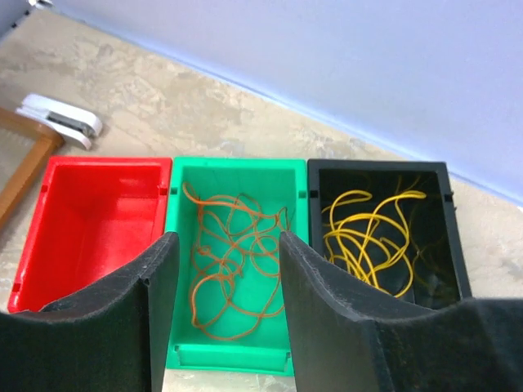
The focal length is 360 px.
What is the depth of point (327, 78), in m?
0.379
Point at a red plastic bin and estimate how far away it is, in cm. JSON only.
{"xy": [99, 216], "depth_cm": 39.1}
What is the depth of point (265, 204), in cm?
37.8
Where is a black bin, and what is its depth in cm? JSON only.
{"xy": [382, 179], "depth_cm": 31.8}
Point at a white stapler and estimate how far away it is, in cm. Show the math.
Pixel: (77, 124)
Opposite edges: (24, 99), (97, 136)
Apparent span = sqrt((97 - 24)**2 + (136 - 99)**2) = 82 px
Real span ~ 10.0 cm
Distance from the camera = focal length * real span / apparent span = 360 * 10.0 / 82 = 43.9 cm
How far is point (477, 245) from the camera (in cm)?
35.6
